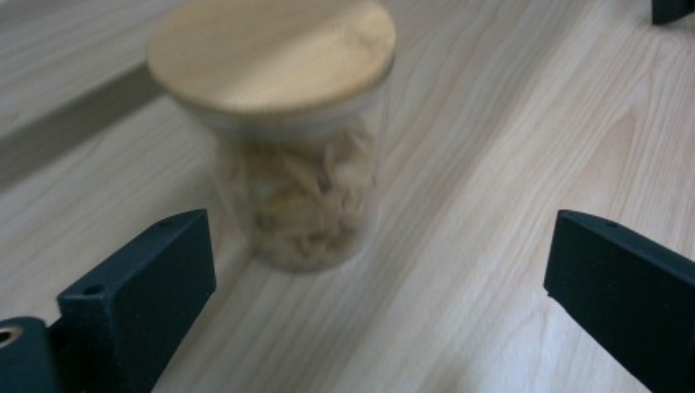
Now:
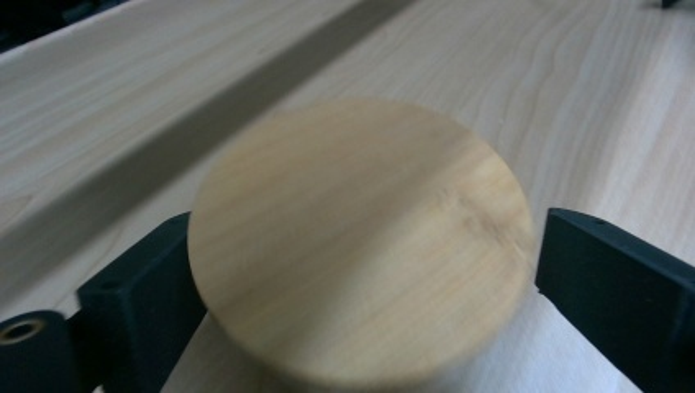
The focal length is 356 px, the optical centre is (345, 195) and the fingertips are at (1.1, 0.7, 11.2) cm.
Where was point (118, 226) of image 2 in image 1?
[99, 136]
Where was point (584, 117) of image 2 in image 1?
[516, 56]
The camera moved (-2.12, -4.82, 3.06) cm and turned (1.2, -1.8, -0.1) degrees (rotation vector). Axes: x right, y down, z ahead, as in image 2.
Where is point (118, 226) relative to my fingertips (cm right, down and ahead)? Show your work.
In image 1: (99, 136)
Lens distortion: small
With the camera's turn undone = (99, 136) rotated by (-1.2, 1.8, 0.1) degrees = (116, 144)
Parallax in y = 144 - 226 = -82 px
Pixels from centre = 144 - 195 = -51 px
Depth = (focal length * move down - pixels from centre * move ahead) / parallax = (356 * (-4.82) - (-51) * 3.06) / (-82) = (-1715.92 - (-156.06)) / (-82) = -1559.86 / (-82) = 19.0 cm
Right of the camera = (x - centre x) * depth / focal length = (118 - 345) * 19.0 / 356 = -12.1 cm
Down from the camera = (y - centre y) * depth / focal length = (226 - 195) * 19.0 / 356 = 1.7 cm
From the fingertips = (right, down, depth) - fingertips = (-12.1, 1.7, 19.0) - (1.1, 0.7, 11.2) = (-13.2, 1.0, 7.8) cm
Between the fingers? no
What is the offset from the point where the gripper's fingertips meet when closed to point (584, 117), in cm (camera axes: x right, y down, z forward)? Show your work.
In image 1: (516, 56)
Lens distortion: small
With the camera's turn undone = (516, 56) rotated by (-1.2, 1.8, 0.1) degrees = (529, 63)
Parallax in x = 529 - 584 = -55 px
Pixels from centre = 529 - 345 = 184 px
Depth = (focal length * move right - pixels from centre * move ahead) / parallax = (356 * (-2.12) - 184 * 3.06) / (-55) = (-754.72 - 563.04) / (-55) = -1317.76 / (-55) = 24.0 cm
Right of the camera ≈ 16.3 cm
Down from the camera ≈ -5.4 cm
From the fingertips = (right, down, depth) - fingertips = (16.3, -5.4, 24.0) - (1.1, 0.7, 11.2) = (15.2, -6.1, 12.8) cm
Between the fingers? no
